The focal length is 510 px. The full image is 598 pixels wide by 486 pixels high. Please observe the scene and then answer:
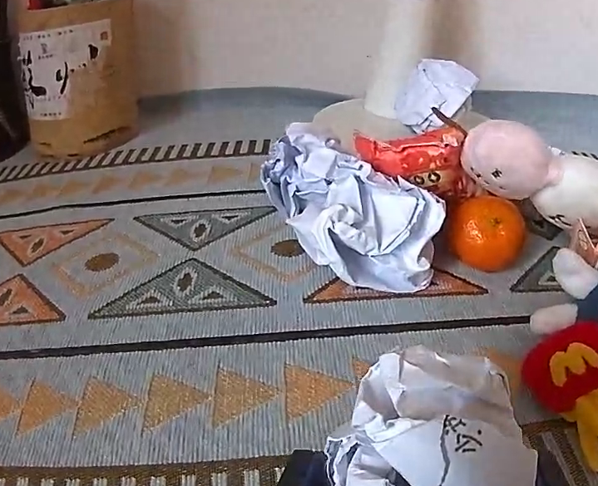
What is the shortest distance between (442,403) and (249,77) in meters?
0.406

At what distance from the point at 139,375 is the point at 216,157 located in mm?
205

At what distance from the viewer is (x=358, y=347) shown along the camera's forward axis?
0.660ft

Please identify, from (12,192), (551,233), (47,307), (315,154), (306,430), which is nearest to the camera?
(306,430)

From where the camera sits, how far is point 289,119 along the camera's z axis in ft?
1.398

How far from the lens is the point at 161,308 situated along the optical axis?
224mm

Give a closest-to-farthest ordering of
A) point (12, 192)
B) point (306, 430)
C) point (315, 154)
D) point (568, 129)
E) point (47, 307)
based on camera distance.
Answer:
1. point (306, 430)
2. point (47, 307)
3. point (315, 154)
4. point (12, 192)
5. point (568, 129)

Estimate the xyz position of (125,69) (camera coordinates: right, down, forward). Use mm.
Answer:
(-139, -137, 369)

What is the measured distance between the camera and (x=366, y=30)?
16.74 inches

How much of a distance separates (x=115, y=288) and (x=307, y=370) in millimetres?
108

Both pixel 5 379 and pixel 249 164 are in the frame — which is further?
pixel 249 164

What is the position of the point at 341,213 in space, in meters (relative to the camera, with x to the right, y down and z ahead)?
(0.017, -0.012, 0.209)

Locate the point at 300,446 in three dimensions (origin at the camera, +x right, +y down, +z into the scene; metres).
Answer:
(-0.001, 0.067, 0.162)

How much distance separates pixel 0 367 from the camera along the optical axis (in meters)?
0.194

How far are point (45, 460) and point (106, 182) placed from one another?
0.217 meters

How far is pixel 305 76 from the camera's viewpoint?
1.472 feet

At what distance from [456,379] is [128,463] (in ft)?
0.388

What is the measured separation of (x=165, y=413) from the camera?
17.5 centimetres

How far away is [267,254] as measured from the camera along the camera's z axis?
0.846 ft

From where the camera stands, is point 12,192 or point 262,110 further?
point 262,110

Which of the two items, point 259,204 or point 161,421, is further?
point 259,204

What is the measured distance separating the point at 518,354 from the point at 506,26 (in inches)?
14.00

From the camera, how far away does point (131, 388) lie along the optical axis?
18.5cm
